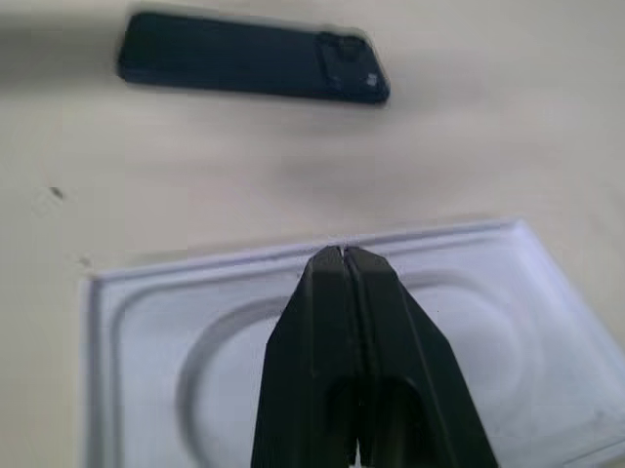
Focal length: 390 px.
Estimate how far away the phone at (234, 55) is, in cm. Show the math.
Real span ≈ 16.2 cm
Endpoints: (122, 45), (380, 68)
Span in the image = √((380 − 122)² + (68 − 45)²) = 259 px
Distance from the camera = focal length × real span / span in the image = 390 × 16.2 / 259 = 24.4 cm
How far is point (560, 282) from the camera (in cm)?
17.9
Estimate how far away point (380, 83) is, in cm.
25.1
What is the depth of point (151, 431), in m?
0.106
